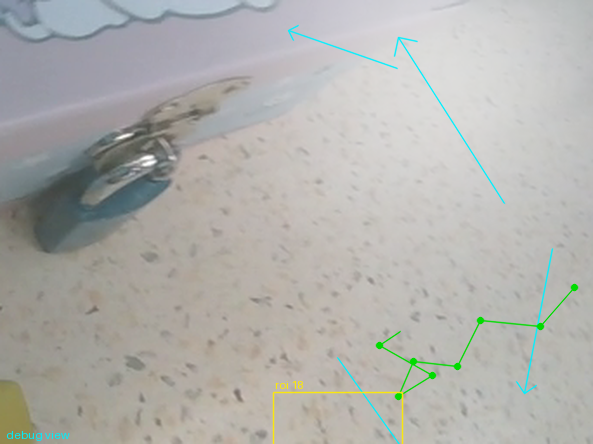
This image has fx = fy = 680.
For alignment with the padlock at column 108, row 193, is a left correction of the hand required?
yep
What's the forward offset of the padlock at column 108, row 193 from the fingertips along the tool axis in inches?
2 in
